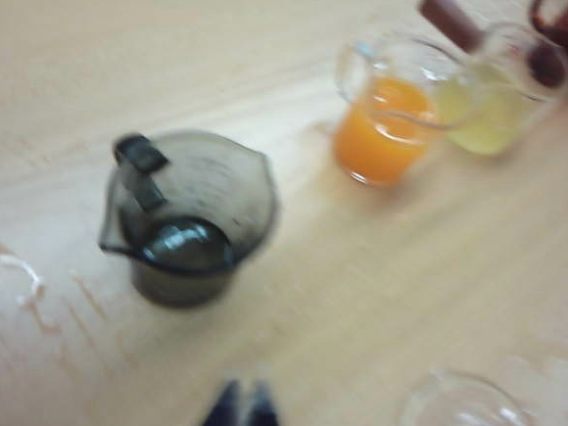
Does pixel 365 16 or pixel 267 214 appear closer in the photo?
pixel 267 214

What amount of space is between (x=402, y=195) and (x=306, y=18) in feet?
0.470

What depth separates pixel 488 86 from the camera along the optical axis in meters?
0.271

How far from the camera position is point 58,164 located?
8.54 inches

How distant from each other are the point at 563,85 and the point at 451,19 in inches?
5.09

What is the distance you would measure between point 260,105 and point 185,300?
4.94 inches

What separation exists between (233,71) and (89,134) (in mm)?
93

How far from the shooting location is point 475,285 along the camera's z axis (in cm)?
24.9

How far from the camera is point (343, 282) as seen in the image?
22.9 centimetres

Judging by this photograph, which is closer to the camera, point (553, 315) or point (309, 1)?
point (553, 315)

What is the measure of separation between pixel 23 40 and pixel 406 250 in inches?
9.36

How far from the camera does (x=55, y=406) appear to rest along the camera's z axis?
0.570ft

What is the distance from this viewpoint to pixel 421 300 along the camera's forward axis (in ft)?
0.775

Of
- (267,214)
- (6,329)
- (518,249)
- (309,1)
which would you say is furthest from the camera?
(309,1)

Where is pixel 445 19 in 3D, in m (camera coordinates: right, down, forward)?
(0.100, -0.121, 0.280)

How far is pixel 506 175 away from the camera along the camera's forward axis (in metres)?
0.293

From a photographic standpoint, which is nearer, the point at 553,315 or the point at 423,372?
the point at 423,372

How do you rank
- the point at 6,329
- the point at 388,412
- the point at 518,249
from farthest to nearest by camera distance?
the point at 518,249 > the point at 388,412 > the point at 6,329

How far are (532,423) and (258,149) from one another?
0.662 ft

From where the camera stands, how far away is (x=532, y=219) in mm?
282

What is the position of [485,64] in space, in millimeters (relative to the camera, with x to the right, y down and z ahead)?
(129, -96, 288)

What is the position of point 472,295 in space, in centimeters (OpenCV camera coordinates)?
(10.4, 4.6, 24.6)

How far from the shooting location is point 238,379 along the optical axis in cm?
19.5
